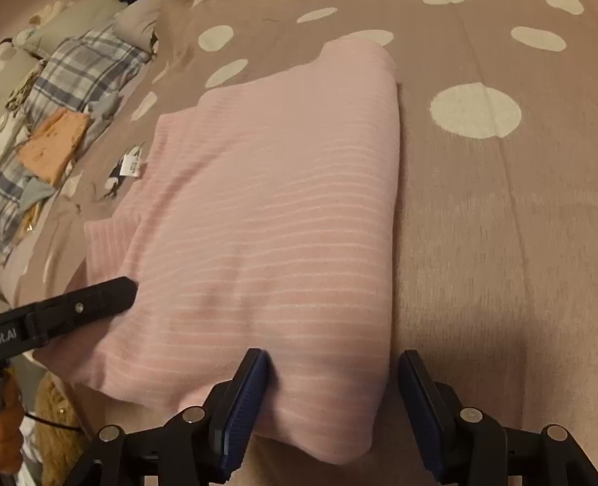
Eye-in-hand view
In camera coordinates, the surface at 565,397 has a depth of 7.4 cm.
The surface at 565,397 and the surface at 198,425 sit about 13.4 cm from each other.
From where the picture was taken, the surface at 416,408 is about 7.9 cm away.
